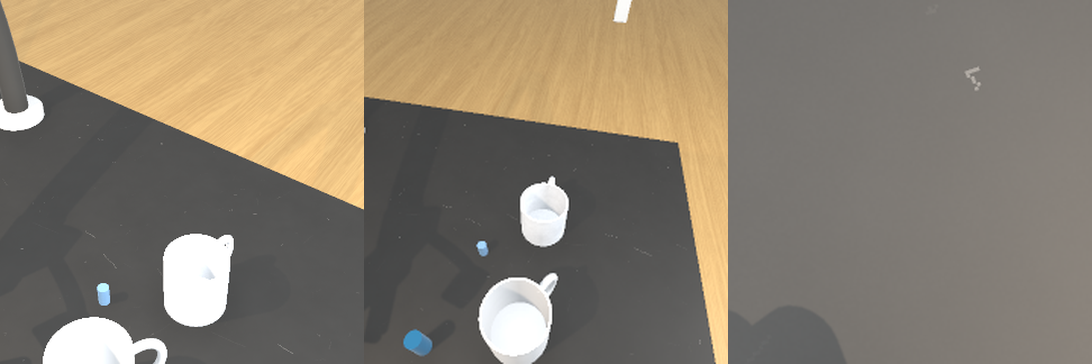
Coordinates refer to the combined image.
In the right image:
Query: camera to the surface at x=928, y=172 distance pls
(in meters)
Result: 0.152 m.
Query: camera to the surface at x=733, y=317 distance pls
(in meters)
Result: 0.150 m.
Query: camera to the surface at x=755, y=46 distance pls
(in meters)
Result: 0.151 m.
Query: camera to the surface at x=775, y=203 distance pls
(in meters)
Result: 0.151 m.
